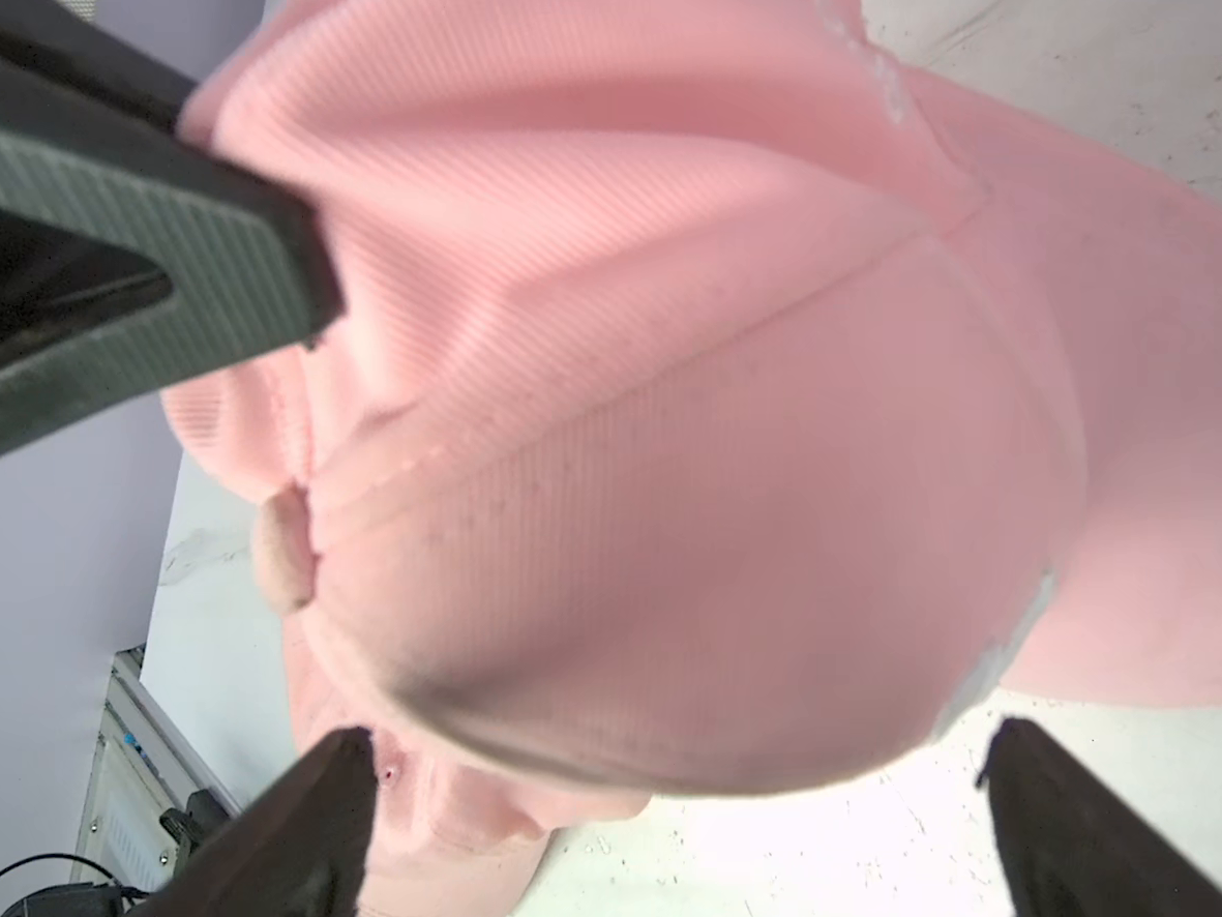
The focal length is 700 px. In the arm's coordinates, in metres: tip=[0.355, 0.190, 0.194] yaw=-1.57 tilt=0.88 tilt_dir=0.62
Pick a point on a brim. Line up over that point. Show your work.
Brim: at (1218, 574)
Where the gripper would land: (675, 764)
Gap right in the picture ≈ 0.067 m
Gap up in the picture ≈ 0.018 m
Picture right, in the arm's axes = (cos(yaw), sin(yaw)) = (cos(-1.57), sin(-1.57)) = (0.001, -1.000)
Picture up, in the arm's axes = (-sin(yaw), cos(yaw)) = (1.000, 0.001)
Move = gap right * picture right + gap up * picture up = 0.067 * (0.001, -1.000) + 0.018 * (1.000, 0.001) = (0.018, -0.067) m
Goal = tip + move = (0.355, 0.190) + (0.018, -0.067) = (0.373, 0.123) m
Length of the move = sqrt(0.018^2 + (-0.067)^2) = 0.069 m
Lined up already (within 0.02 m)? 0.069 >= 0.02, so no
